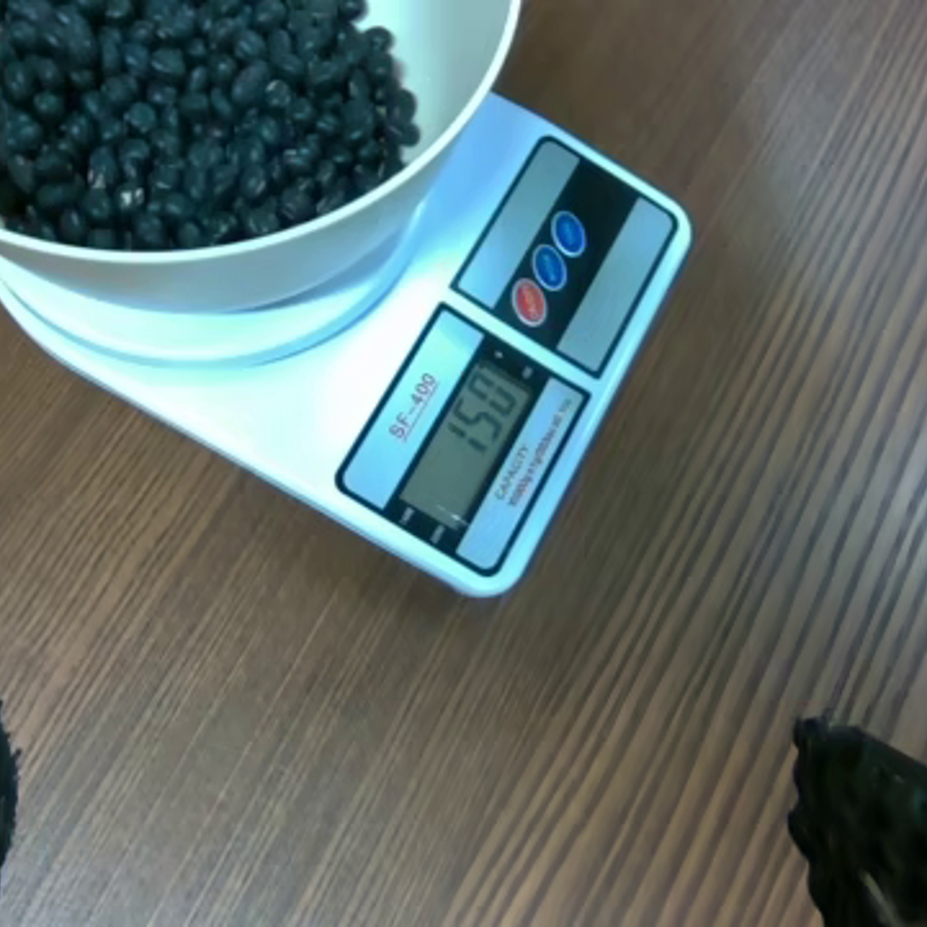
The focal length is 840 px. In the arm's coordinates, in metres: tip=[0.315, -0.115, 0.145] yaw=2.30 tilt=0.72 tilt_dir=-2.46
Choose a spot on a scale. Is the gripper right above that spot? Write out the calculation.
Scale: pixel (405, 390)
Spot straight below the gripper: (392, 717)
Gap right in the picture ≈ 0.001 m
Gap up in the picture ≈ 0.096 m
Picture right, in the arm's axes = (cos(yaw), sin(yaw)) = (cos(2.30), sin(2.30)) = (-0.666, 0.746)
Picture up, in the arm's axes = (-sin(yaw), cos(yaw)) = (-0.746, -0.666)
Move = gap right × picture right + gap up × picture up = 0.001 × (-0.666, 0.746) + 0.096 × (-0.746, -0.666) = (-0.072, -0.063) m
New position = tip + move = (0.315, -0.115) + (-0.072, -0.063) = (0.243, -0.178) m
Distance to move = √((-0.072)² + (-0.063)²) = 0.096 m
Lined up (within 0.02 m)? 0.096 ≥ 0.02, so no
